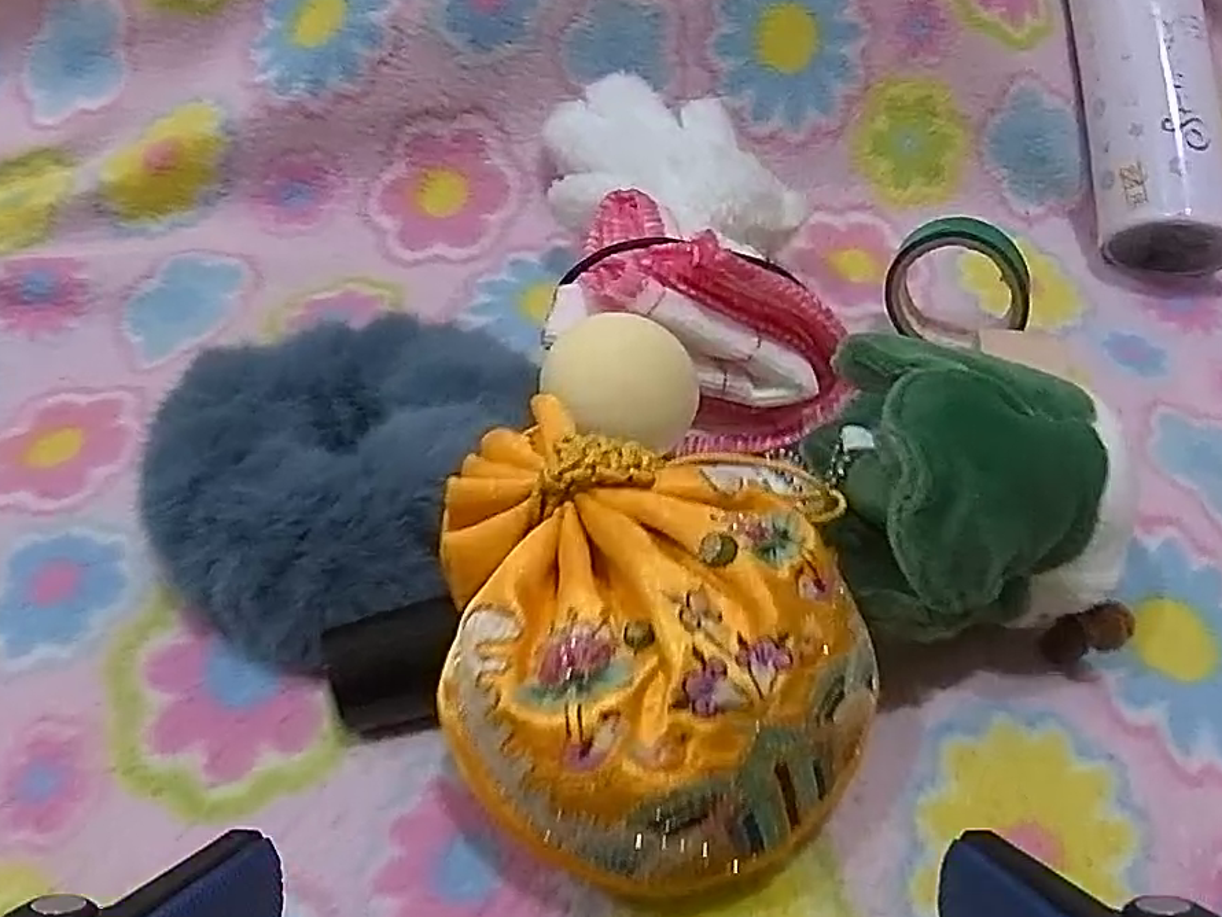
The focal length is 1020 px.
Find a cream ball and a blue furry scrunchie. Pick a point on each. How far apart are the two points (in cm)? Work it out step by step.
Cream ball: at (617, 378), depth ≈ 23.6 cm
Blue furry scrunchie: at (301, 505), depth ≈ 21.6 cm
Offset across the image ≈ 7.6 cm
Depth offset = 23.6 - 21.6 = 2.0 cm
Distance = sqrt(offset across the image^2 + depth offset^2) = sqrt(7.6^2 + 2.0^2) = 7.9 cm
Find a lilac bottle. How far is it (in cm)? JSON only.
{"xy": [1152, 80], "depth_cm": 32.9}
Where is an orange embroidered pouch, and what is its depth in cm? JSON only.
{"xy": [658, 670], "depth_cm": 16.3}
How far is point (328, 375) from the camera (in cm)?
23.9
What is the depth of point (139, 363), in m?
0.315
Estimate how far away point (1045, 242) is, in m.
0.373
